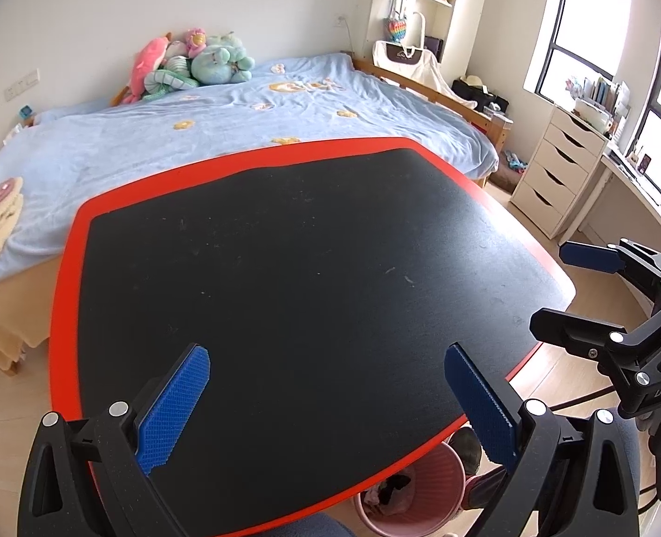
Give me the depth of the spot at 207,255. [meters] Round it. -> 0.31 m.
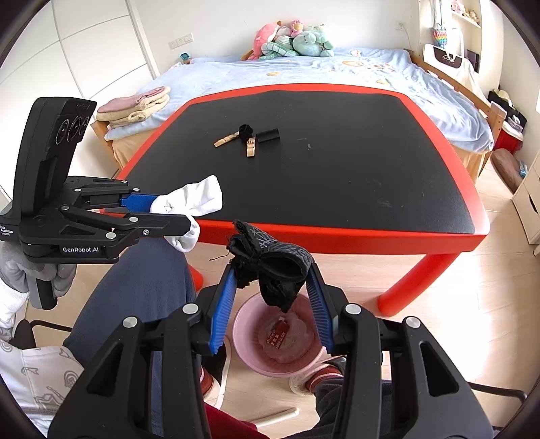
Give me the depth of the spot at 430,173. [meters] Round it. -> 0.25 m.
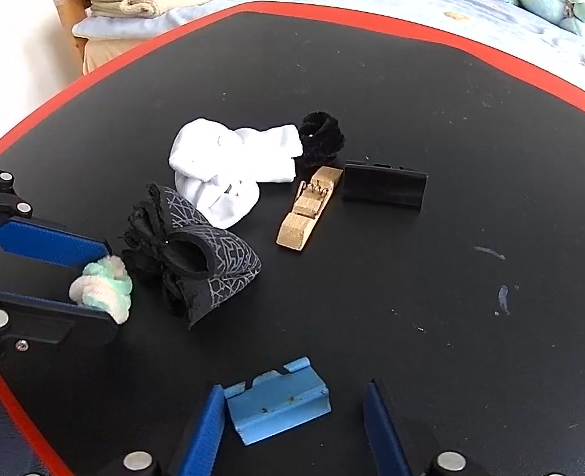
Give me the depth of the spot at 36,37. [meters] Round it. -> 1.00 m.
